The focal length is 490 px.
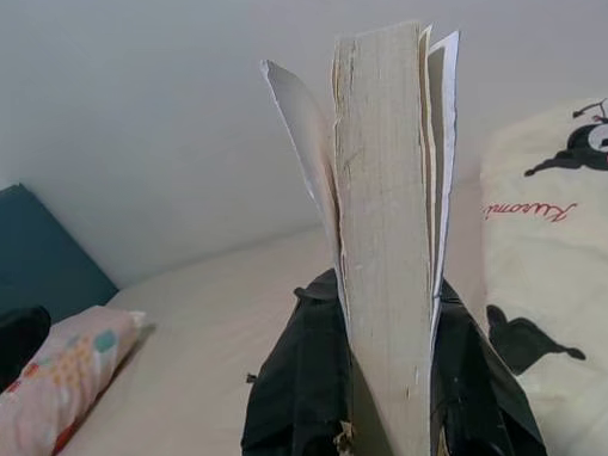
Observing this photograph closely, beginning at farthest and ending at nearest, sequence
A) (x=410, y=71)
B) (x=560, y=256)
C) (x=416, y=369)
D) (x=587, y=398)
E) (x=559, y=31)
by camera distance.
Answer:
(x=559, y=31), (x=560, y=256), (x=587, y=398), (x=410, y=71), (x=416, y=369)

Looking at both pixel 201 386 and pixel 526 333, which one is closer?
pixel 526 333

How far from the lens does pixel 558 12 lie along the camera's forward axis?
2.621 feet

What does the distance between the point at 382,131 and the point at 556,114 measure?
89.0 centimetres

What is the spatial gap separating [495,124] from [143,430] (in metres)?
0.864

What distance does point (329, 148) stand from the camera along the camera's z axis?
11.5 centimetres

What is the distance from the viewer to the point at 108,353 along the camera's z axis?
1.070 metres

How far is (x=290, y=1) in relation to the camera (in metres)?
0.922

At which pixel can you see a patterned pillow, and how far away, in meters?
(25, 410), 0.960 meters

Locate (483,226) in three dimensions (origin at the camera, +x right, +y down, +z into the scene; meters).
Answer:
(0.293, -0.002, 0.786)

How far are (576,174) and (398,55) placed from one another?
0.748 meters

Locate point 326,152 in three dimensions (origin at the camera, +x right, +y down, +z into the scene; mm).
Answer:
(5, -18, 113)

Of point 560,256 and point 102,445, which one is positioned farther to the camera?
point 102,445

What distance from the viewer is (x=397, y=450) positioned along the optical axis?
0.074 m

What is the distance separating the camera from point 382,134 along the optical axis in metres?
0.105

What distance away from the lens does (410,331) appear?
81 millimetres

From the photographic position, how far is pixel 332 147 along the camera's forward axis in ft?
0.359
